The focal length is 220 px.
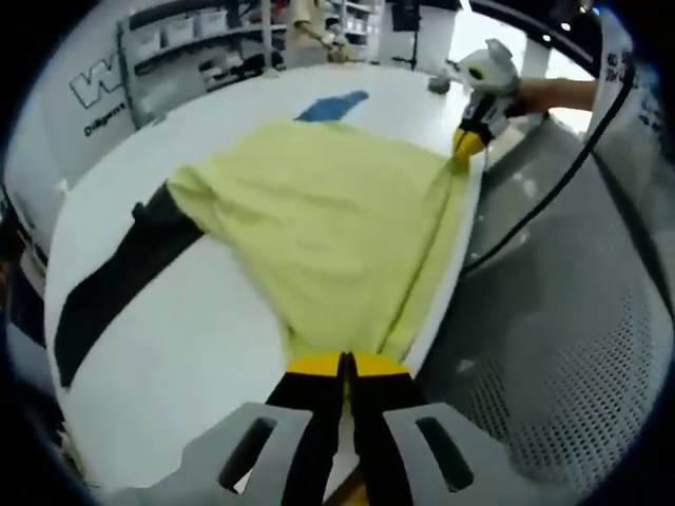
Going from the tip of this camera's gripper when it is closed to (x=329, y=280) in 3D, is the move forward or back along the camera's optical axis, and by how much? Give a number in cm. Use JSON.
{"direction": "forward", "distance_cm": 4.7}

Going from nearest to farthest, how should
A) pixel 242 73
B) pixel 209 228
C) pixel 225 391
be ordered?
1. pixel 225 391
2. pixel 209 228
3. pixel 242 73

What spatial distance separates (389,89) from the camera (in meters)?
0.657

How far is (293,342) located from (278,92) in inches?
30.26

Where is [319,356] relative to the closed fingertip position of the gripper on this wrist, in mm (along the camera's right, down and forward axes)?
(-9, 0, -22)

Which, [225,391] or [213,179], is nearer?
[225,391]

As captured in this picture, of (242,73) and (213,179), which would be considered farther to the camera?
(242,73)

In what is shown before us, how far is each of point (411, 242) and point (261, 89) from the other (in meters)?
0.871

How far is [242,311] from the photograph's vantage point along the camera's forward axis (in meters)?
0.157

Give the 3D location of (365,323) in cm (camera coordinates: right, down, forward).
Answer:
(1.6, 4.9, 15.1)

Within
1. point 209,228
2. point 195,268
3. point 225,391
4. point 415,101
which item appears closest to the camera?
point 225,391

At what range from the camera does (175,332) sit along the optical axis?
0.140 m

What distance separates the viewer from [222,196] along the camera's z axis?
203mm

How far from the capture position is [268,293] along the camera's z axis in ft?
0.544

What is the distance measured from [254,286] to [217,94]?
1.055 metres

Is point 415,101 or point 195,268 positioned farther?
point 415,101

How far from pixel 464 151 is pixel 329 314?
0.269m

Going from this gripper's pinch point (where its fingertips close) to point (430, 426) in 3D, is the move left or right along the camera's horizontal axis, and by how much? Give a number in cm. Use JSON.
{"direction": "right", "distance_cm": 3.1}

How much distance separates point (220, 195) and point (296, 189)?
0.277ft

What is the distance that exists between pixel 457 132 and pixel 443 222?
0.514ft

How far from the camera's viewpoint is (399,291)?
0.550ft

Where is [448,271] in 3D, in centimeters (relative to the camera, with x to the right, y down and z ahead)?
(9.7, 1.7, 18.8)

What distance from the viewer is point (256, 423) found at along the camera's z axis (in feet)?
0.166

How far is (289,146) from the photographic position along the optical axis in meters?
0.303

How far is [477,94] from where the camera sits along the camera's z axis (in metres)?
0.229

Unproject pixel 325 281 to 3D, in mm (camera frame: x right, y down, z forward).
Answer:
(-13, 22, 171)

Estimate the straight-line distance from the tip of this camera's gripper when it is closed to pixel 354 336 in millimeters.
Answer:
24
